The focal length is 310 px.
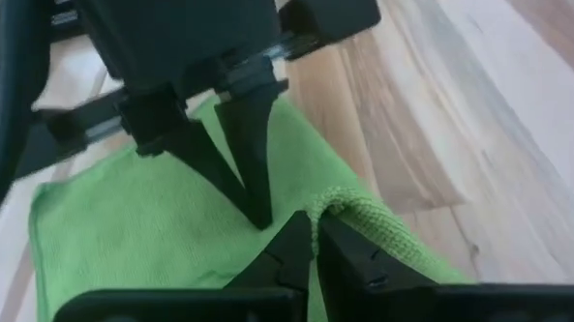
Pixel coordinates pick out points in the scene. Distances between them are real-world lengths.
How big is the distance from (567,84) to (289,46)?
0.570 ft

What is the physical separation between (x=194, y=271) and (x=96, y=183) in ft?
0.37

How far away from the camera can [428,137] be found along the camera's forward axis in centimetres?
19.3

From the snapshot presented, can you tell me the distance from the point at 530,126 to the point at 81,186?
0.981 feet

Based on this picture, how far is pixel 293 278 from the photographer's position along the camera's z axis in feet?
0.20

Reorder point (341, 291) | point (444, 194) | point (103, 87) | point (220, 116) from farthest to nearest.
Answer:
point (103, 87)
point (444, 194)
point (220, 116)
point (341, 291)

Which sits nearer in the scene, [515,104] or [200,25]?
[200,25]

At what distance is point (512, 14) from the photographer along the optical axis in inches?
9.37

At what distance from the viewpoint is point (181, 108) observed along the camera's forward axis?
13.4 cm

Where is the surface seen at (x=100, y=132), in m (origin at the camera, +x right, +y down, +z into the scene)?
(-0.081, -0.012, 0.133)

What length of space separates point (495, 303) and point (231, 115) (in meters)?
0.12

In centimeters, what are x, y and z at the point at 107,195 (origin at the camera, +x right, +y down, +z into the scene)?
(-12.6, 2.5, 21.6)

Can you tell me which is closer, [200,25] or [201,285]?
[200,25]

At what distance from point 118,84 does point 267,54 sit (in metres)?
0.21

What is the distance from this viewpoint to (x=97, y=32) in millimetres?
86

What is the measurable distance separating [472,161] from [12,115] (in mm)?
204

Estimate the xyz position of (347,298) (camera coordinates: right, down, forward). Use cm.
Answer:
(1.3, 3.1, 6.9)

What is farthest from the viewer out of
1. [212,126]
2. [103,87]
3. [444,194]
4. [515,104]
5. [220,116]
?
[103,87]

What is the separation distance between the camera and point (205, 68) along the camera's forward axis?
13.1 cm

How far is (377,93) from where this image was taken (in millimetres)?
222

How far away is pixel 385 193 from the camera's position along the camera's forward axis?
17.9 cm

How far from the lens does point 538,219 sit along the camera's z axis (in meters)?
0.15

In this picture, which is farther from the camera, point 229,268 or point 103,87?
point 103,87
